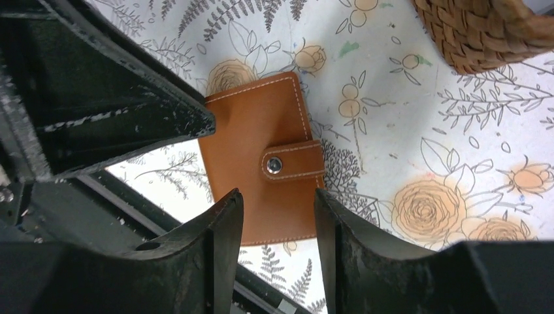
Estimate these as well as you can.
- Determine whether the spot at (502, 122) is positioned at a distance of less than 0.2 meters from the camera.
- Yes
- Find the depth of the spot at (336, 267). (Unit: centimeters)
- Approximately 9 centimeters
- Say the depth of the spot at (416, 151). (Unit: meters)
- Approximately 0.17 meters
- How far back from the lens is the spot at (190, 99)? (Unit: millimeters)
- Approximately 144 millimeters
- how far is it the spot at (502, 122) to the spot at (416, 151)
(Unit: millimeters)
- Approximately 45 millimeters
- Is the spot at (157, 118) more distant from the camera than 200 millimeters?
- No
